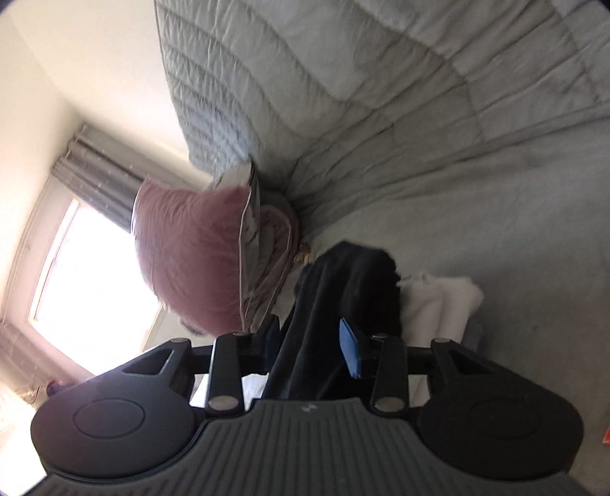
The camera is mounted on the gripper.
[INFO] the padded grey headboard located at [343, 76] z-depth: 30 centimeters.
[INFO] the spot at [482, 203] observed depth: 24 centimeters.
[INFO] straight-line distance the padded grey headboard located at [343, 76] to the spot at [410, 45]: 11 centimeters.
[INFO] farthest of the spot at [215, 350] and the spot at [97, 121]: The spot at [97, 121].
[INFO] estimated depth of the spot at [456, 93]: 24 centimeters.
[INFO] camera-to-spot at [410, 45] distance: 21 centimeters.
